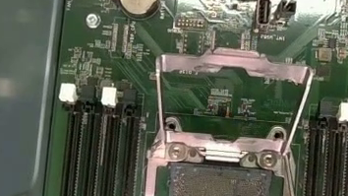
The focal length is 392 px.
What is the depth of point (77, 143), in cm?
20.1
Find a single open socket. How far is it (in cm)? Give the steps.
Location: (223, 187)
Opposite edges: (168, 186), (283, 186)
Apparent span = 283 − 168 = 115 px
True span ≈ 5.9 cm
Distance from the camera = focal length × true span / apparent span = 392 × 5.9 / 115 = 20.1 cm
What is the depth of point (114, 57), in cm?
20.6
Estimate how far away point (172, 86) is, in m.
0.205
